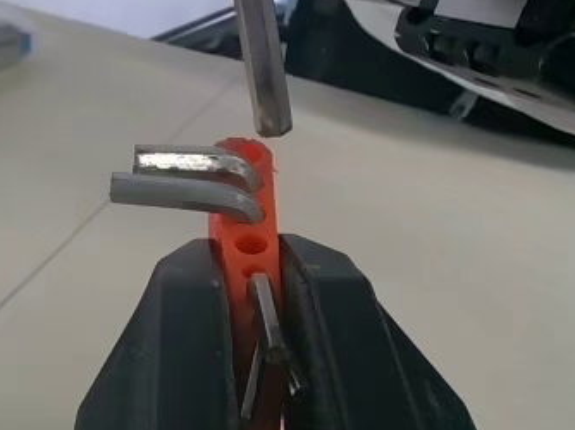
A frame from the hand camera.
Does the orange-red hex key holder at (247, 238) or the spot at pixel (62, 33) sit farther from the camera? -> The spot at pixel (62, 33) is deeper.
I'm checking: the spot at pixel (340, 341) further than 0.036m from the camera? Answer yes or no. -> Yes
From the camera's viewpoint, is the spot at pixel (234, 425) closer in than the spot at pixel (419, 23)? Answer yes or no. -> Yes
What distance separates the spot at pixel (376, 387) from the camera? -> It's 0.067m away.
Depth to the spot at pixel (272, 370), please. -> Roughly 0.076m.
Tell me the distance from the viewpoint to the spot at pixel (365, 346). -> The depth is 0.071m.
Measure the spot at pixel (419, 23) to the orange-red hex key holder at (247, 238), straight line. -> roughly 0.059m
